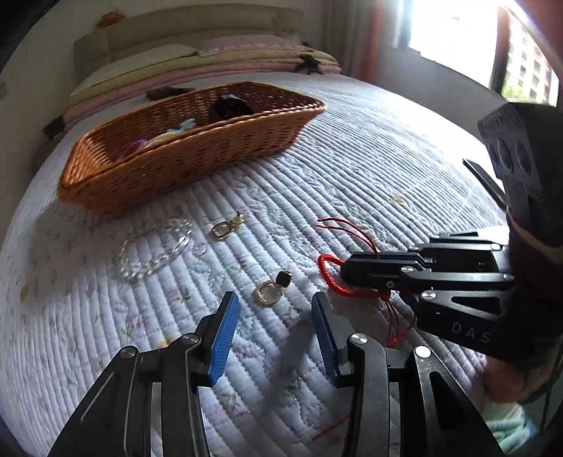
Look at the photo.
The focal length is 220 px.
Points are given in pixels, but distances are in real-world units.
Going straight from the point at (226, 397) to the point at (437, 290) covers 12 cm.
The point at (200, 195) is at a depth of 19 cm.
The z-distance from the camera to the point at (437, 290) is 8 cm.
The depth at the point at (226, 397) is 9 cm.
